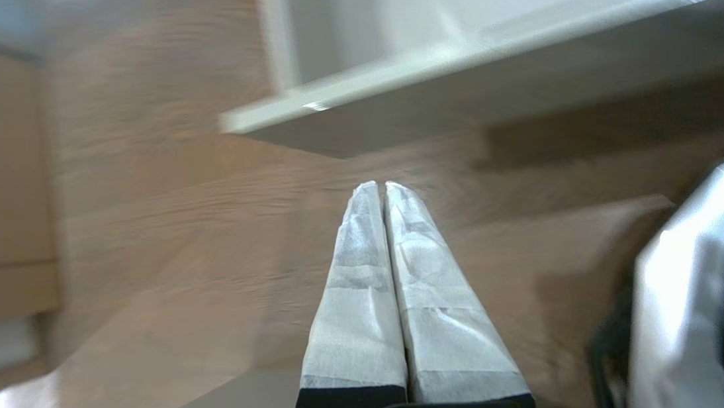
Query: What depth does the camera see the surface at (x=228, y=91) at, in inches?
Result: 46.0 in.
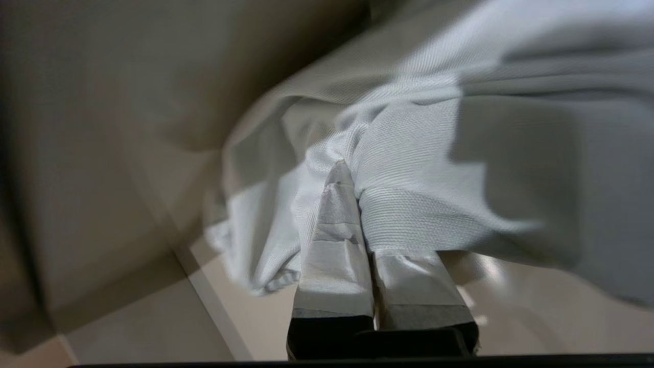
Query: What depth does the camera see the surface at (x=59, y=346) at, in inches?
Result: 15.5 in.
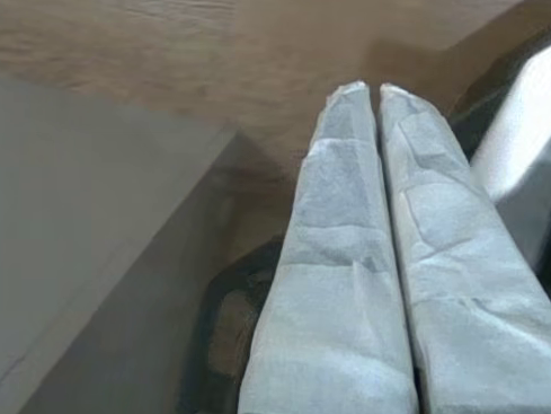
Query: What depth does the camera see the surface at (x=194, y=187) at, in inches?
Result: 30.8 in.
